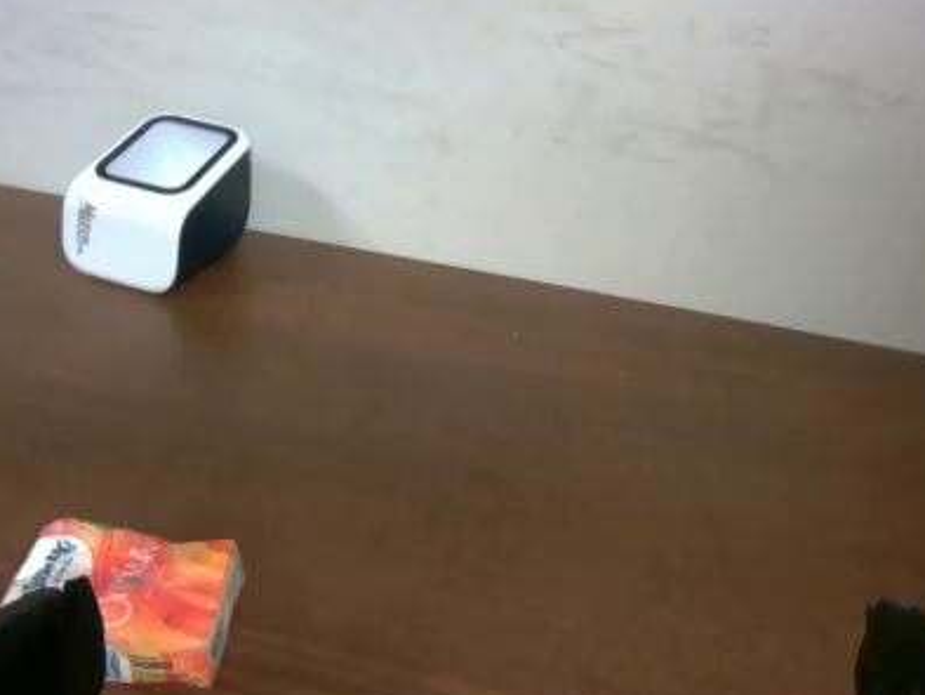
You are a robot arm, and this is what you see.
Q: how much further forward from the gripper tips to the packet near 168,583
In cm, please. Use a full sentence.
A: The forward distance from the fingertips along the gripper's pointing direction to the packet near 168,583 is 14.4 cm.
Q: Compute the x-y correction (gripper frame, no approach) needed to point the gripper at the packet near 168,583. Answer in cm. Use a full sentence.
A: To line the gripper up with the packet near 168,583 in its own frame, it should move 10.7 cm left and 11.8 cm down.
